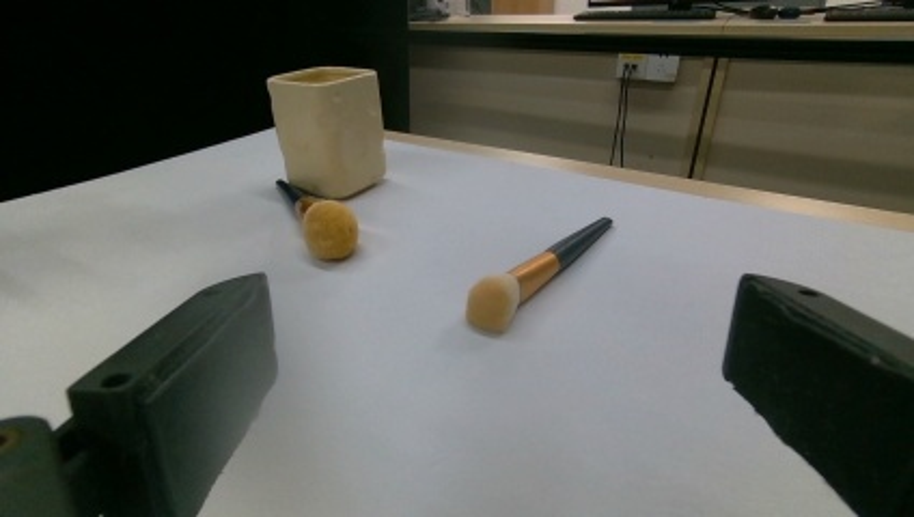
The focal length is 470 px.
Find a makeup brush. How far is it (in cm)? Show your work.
Location: (328, 220)
Opposite edges: (303, 223), (341, 204)
Size in the image = √((341 − 303)² + (223 − 204)²) = 42 px
True size ≈ 3.1 cm
Distance from the camera = focal length × true size ÷ size in the image = 470 × 3.1 ÷ 42 = 34.7 cm
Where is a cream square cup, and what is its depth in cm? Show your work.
Location: (324, 100)
Opposite edges: (279, 141), (383, 123)
Size in the image = √((383 − 279)² + (141 − 123)²) = 106 px
True size ≈ 9.8 cm
Distance from the camera = focal length × true size ÷ size in the image = 470 × 9.8 ÷ 106 = 43.5 cm
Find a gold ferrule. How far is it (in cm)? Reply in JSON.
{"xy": [537, 270], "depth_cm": 29.9}
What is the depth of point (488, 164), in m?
0.53
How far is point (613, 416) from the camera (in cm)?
21.6
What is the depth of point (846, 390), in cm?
6.2
